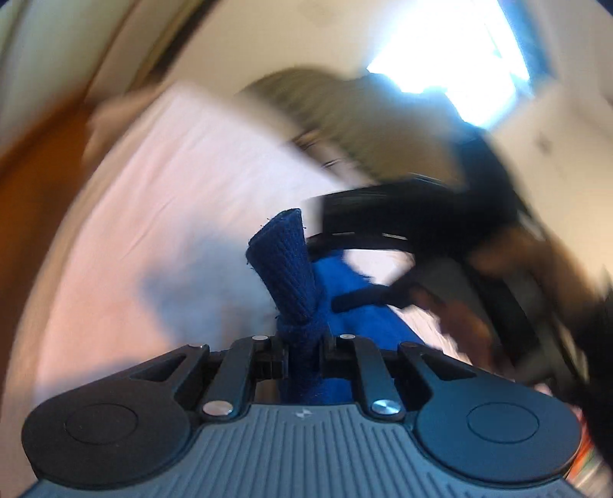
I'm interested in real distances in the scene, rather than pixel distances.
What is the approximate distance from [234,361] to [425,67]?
1862 millimetres

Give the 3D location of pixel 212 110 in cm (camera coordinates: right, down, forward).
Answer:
(-17.0, -27.5, 47.9)

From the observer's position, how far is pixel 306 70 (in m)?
1.196

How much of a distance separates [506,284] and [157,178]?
296mm

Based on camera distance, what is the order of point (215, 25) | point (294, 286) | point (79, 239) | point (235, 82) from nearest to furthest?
point (294, 286) → point (79, 239) → point (215, 25) → point (235, 82)

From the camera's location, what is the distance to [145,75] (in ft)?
2.706

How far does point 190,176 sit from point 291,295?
23.4 cm

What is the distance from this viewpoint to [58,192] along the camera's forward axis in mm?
648

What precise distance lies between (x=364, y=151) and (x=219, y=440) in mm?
1739

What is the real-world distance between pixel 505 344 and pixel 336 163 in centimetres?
115.5

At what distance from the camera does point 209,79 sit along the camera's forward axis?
1131 millimetres

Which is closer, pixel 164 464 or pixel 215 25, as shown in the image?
pixel 164 464

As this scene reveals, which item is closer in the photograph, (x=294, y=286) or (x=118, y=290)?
(x=294, y=286)

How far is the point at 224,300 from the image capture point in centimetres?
20.7

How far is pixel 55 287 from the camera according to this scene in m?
0.113

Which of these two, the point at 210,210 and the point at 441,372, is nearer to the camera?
the point at 441,372

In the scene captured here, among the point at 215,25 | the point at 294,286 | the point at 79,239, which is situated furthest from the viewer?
the point at 215,25

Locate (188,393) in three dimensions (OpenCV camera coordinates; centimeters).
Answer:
(-3.2, 3.9, 7.0)

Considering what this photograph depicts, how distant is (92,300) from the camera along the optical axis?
0.128 m

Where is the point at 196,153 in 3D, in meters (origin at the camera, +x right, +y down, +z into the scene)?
(-0.132, -0.127, 0.328)

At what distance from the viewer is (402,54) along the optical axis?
49.52 inches

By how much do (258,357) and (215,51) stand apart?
1.416 m

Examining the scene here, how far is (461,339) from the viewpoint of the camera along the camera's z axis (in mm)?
167
